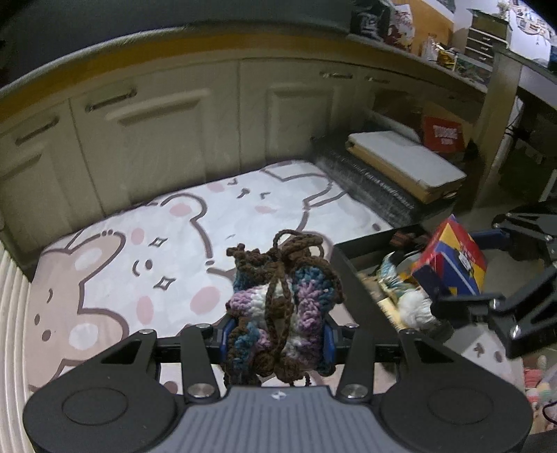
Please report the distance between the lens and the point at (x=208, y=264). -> 16.3 in.
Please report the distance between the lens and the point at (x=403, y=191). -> 18.7 in.
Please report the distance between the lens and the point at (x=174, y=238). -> 17.7 in.
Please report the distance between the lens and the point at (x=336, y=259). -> 14.1 in.
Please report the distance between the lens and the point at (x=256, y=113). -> 21.3 in.
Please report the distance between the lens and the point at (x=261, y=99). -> 20.4 in.
